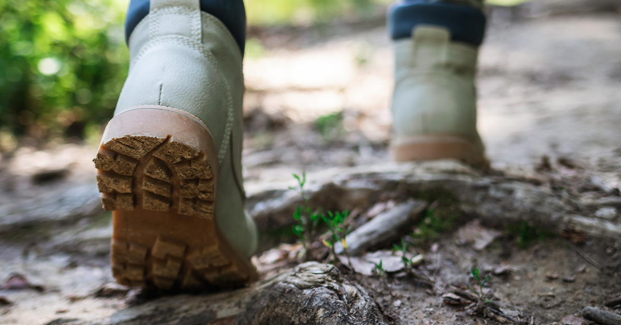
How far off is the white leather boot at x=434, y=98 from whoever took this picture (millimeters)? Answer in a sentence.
The white leather boot at x=434, y=98 has a depth from the camera of 438 mm.

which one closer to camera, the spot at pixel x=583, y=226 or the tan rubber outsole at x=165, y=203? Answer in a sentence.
Between the tan rubber outsole at x=165, y=203 and the spot at pixel x=583, y=226, the nearer to the camera turns out to be the tan rubber outsole at x=165, y=203.

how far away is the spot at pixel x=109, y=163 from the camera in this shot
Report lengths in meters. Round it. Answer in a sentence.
The spot at pixel x=109, y=163 appears at a camera distance of 0.25 m.

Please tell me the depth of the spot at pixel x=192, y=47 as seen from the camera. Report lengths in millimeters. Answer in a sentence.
The spot at pixel x=192, y=47 lies at roughly 289 mm from the camera.

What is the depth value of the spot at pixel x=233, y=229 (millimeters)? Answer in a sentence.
Along the camera's viewing axis, the spot at pixel x=233, y=229 is 308 mm out.

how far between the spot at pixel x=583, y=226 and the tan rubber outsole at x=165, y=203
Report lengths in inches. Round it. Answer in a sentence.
The distance separating the spot at pixel x=583, y=226 and the tan rubber outsole at x=165, y=203 is roughly 11 in.

